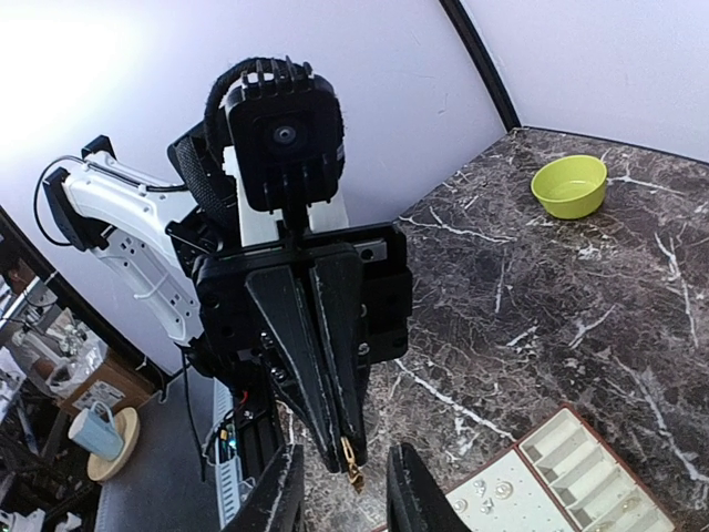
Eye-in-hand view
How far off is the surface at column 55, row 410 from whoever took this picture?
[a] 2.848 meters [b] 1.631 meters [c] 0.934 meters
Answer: [a] 2.848 meters
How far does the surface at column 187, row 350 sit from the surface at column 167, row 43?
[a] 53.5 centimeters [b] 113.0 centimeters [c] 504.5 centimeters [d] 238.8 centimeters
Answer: [a] 53.5 centimeters
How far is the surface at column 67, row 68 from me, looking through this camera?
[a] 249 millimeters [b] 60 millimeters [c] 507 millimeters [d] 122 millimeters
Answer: [c] 507 millimeters
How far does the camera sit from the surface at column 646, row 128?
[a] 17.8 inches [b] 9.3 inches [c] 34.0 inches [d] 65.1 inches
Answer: [a] 17.8 inches
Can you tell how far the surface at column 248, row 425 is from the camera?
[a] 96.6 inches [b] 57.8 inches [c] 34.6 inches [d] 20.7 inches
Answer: [d] 20.7 inches
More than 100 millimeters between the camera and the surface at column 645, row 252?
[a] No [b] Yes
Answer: [b] Yes
